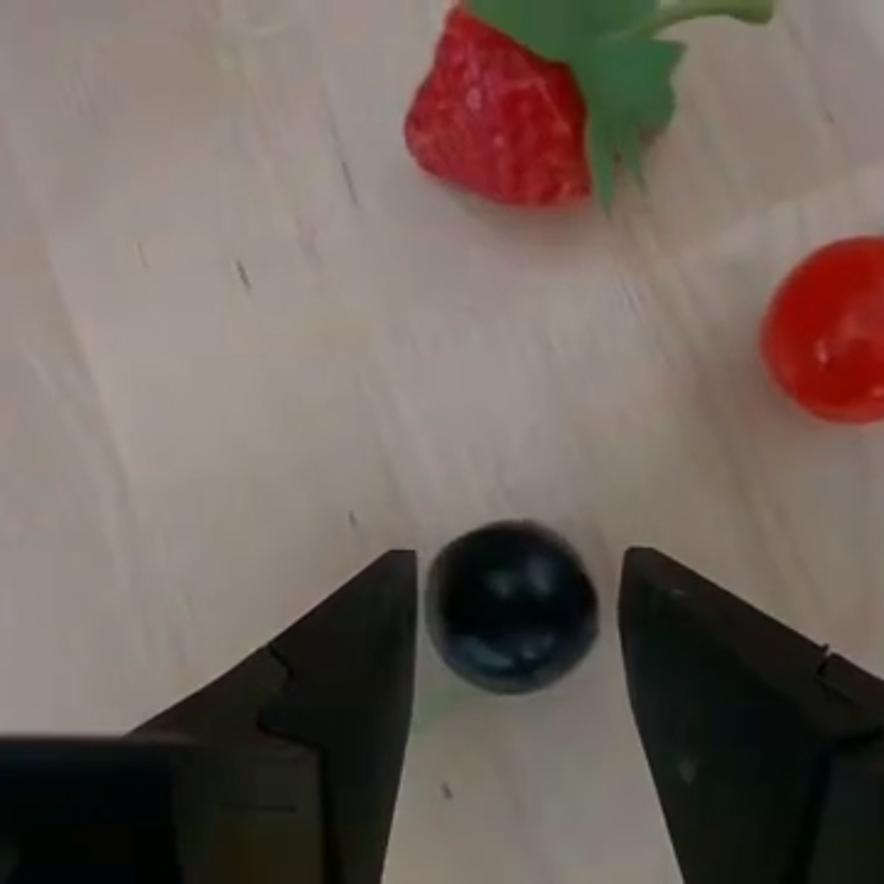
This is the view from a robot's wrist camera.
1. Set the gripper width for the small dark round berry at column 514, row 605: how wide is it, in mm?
23 mm
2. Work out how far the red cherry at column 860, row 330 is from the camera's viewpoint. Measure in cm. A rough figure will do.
10 cm
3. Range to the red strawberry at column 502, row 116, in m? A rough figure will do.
0.10 m
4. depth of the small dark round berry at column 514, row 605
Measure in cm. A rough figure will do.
10 cm
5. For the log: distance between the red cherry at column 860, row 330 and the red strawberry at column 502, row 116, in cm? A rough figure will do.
5 cm
